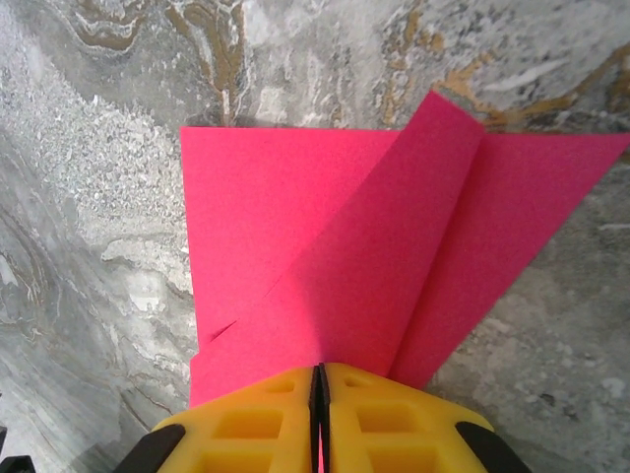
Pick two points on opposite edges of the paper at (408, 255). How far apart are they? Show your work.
Physical size ≈ 5.1 cm
Opposite edges: (399, 133), (419, 385)
Size in the image = √((419 - 399)² + (385 - 133)²) = 253 px
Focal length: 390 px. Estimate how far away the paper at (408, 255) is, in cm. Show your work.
Depth = focal length × physical size / size in the image = 390 × 5.1 / 253 = 7.9 cm
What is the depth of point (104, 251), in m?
0.143
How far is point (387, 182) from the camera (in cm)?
7.2
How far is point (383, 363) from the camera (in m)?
0.083
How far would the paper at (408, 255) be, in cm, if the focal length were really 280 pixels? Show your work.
Depth = focal length × physical size / size in the image = 280 × 5.1 / 253 = 5.6 cm
